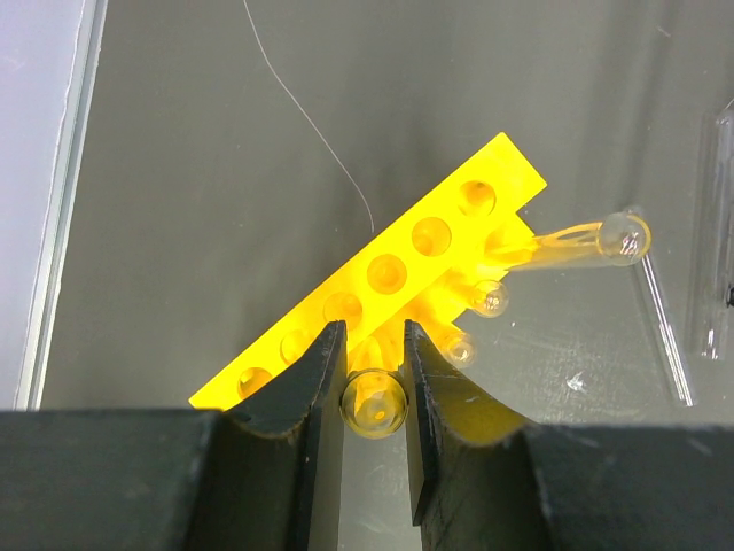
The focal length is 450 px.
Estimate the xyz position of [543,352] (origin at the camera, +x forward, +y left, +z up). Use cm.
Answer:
(33.1, -12.6, -5.7)

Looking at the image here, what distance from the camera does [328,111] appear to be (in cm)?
33.8

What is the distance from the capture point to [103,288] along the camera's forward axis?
0.34m

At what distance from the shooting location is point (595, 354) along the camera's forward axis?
1.081 ft

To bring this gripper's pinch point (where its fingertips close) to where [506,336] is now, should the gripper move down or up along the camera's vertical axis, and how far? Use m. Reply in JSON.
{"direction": "down", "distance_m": 0.026}

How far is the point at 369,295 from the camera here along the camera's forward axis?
246 millimetres

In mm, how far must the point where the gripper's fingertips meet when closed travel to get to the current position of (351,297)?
100

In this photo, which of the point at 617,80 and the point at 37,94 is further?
the point at 37,94

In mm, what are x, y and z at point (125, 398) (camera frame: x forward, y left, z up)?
(343, 191, -95)

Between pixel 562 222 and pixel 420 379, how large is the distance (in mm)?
273

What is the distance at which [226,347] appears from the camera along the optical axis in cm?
34.0

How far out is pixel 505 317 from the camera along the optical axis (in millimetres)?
332

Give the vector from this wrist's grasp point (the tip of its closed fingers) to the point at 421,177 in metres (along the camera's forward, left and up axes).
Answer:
(0.186, -0.035, 0.093)

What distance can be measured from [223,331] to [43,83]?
24.7 cm

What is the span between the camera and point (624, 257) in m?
0.15

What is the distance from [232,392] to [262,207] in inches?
5.92

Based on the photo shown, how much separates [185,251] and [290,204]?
0.09 metres

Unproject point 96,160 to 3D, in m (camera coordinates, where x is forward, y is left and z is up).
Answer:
(0.345, 0.215, 0.090)

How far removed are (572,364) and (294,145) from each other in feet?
0.87

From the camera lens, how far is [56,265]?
1.150 feet

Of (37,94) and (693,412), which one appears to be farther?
(37,94)

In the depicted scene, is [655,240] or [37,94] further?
[37,94]

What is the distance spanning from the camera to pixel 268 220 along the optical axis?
33.9 cm

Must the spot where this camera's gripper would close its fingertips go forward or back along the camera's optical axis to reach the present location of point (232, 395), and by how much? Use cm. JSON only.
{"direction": "forward", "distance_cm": 9.3}

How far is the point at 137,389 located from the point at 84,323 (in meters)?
0.07
